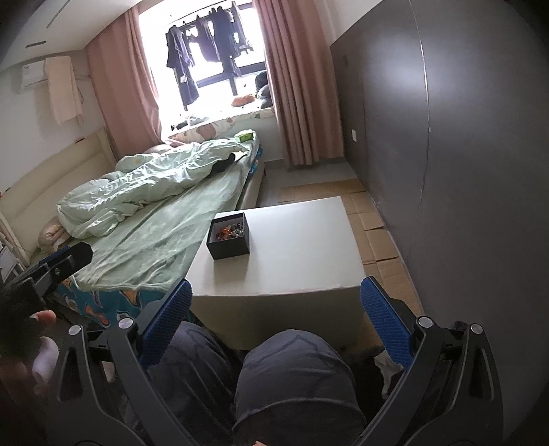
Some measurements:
In this picture, how far from the camera is the table at column 302, row 254?

~50 centimeters

Give me the range from the camera to the spot at pixel column 334, row 83.

~157 centimeters

Tell me the distance between the spot at pixel column 406, row 149 and the spot at pixel column 146, row 76.

~237 centimeters

How far is the spot at pixel column 185, row 195 from me, looking through this camera?

~97 centimeters

farther from camera: the spot at pixel column 276, row 257 or the spot at pixel column 406, row 149?

the spot at pixel column 406, row 149

Taking depth into account, what's the distance between the table at column 302, row 254 and the spot at pixel column 276, row 257?

~6 centimeters

Say the depth of the spot at pixel column 266, row 131.

~197 centimeters

Please determine whether the spot at pixel column 212, row 84 is closer to the camera than the spot at pixel column 146, row 76.

no

